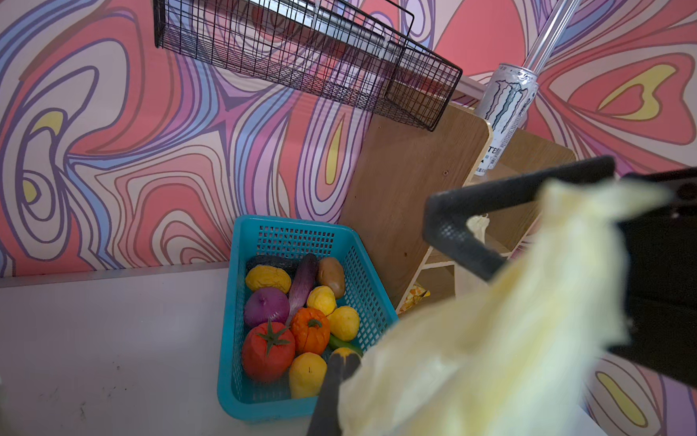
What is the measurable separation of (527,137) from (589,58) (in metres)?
0.215

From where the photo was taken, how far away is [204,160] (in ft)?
1.542

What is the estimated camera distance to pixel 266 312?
427 mm

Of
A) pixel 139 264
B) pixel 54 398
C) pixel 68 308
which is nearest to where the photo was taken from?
pixel 54 398

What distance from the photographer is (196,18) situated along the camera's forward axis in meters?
0.373

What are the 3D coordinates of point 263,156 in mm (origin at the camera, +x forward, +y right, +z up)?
(518, -168, 112)

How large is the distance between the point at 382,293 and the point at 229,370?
0.889ft

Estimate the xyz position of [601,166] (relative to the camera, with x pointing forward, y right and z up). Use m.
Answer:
(0.097, 0.090, 0.017)

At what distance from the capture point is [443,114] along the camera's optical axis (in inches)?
16.53

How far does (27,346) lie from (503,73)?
2.377 ft

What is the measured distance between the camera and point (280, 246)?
57.5 centimetres

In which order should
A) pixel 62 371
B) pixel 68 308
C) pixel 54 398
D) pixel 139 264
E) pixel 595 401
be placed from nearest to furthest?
pixel 54 398, pixel 62 371, pixel 68 308, pixel 139 264, pixel 595 401

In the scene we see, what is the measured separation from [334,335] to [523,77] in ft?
1.540

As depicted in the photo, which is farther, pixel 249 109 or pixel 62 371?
pixel 249 109

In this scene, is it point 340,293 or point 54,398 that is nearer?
point 54,398

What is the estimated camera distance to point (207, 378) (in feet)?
1.222

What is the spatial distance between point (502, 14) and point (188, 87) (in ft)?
2.166

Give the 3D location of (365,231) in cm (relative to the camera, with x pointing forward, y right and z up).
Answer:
(59.2, 3.8, -2.9)

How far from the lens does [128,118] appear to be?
39.2 centimetres

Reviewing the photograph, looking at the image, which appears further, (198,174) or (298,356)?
(198,174)

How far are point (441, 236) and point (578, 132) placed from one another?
0.751m

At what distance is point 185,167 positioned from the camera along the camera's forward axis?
1.514ft

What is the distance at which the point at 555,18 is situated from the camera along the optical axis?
64.7cm
